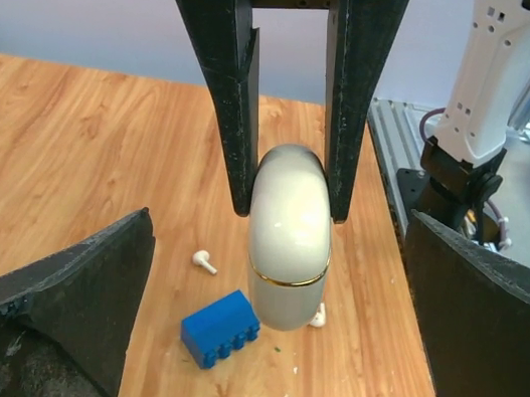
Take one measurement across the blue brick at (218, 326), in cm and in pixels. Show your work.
Physical span: about 4.4 cm
Endpoints: (206, 307), (232, 348)
Span in the image = sqrt((232 - 206)^2 + (348 - 307)^2) = 49 px
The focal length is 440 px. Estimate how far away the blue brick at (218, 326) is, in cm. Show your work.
Depth = focal length * physical span / span in the image = 440 * 4.4 / 49 = 39.5 cm
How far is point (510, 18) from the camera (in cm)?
35.3
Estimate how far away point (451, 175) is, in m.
0.501
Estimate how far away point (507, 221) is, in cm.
60.8
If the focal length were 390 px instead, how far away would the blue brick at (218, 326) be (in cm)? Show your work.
Depth = focal length * physical span / span in the image = 390 * 4.4 / 49 = 35.0 cm
